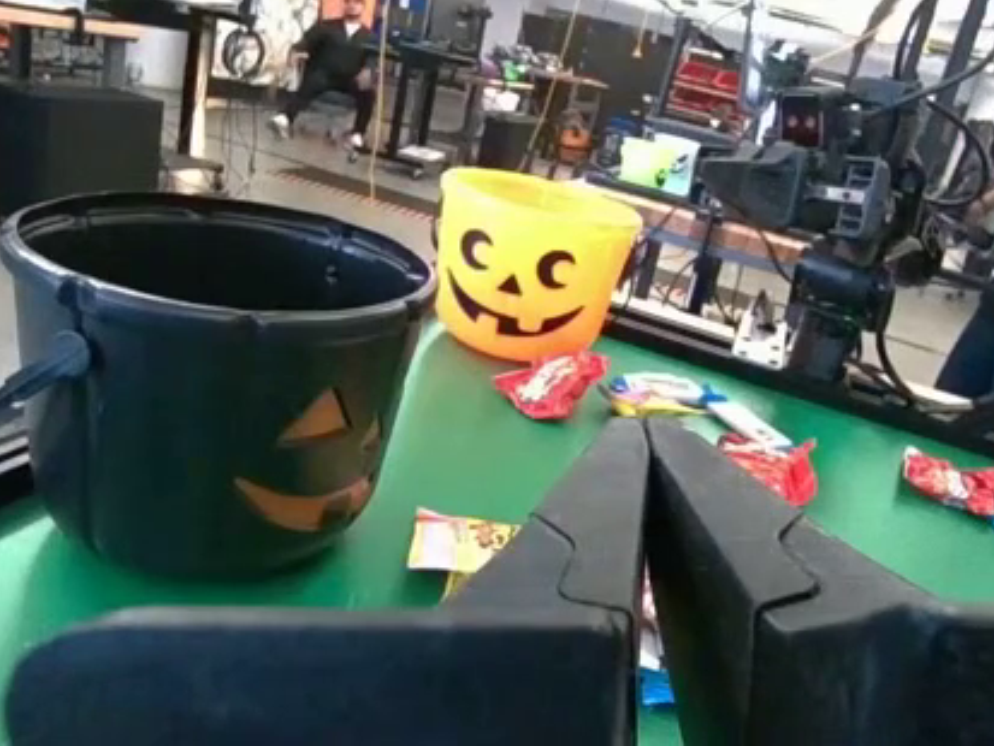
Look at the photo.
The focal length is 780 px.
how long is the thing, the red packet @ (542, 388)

77 mm.

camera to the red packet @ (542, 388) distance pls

575 mm.

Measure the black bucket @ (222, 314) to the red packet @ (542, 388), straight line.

328 mm.

